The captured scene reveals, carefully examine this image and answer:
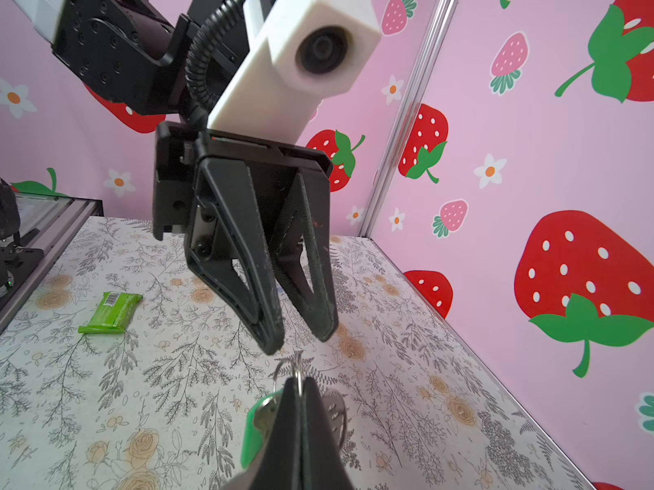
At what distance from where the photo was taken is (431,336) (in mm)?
551

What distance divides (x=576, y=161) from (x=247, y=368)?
22.52 inches

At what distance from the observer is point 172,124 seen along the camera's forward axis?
12.6 cm

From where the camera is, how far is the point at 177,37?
0.169 metres

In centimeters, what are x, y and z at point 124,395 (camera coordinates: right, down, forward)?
(-23.2, 16.1, 29.6)

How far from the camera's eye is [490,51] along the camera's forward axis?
587 mm

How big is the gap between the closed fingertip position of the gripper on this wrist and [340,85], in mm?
117

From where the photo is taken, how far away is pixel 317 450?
0.065 m

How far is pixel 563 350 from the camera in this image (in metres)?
0.457

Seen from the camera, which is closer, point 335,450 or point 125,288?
point 335,450

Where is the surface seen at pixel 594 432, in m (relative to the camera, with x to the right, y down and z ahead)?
(0.365, 0.241, 0.421)

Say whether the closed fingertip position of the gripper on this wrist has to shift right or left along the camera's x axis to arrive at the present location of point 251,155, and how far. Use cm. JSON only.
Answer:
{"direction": "left", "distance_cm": 2.8}

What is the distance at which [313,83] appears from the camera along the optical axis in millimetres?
114

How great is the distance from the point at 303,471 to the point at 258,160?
0.118 metres

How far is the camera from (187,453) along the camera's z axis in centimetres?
27.4

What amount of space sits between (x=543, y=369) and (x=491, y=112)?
1.469 ft

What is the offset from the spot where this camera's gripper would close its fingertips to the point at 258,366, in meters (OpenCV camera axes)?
(-0.088, 0.111, 0.286)

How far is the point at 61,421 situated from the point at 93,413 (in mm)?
27

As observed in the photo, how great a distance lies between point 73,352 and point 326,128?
656mm

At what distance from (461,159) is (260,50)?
62.6cm

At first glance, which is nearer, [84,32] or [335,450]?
[335,450]

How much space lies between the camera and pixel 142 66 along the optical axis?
0.542ft

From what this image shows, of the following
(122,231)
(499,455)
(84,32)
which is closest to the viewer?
(84,32)

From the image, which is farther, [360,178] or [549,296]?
[360,178]

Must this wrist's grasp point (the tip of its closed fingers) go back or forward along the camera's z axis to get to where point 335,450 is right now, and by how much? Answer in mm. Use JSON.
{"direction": "back", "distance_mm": 28}

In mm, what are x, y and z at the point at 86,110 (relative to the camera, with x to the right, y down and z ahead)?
(-496, -260, 514)

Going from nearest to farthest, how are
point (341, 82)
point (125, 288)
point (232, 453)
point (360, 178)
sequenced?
point (341, 82) → point (232, 453) → point (125, 288) → point (360, 178)
